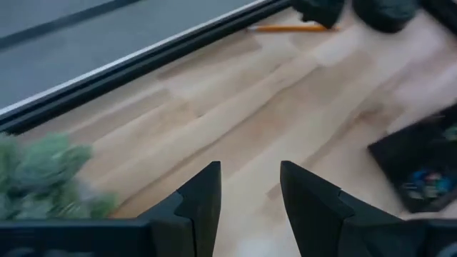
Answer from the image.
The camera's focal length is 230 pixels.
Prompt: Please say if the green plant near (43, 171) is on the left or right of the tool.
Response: That's left.

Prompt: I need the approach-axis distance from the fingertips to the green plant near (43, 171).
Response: Still 42 mm.

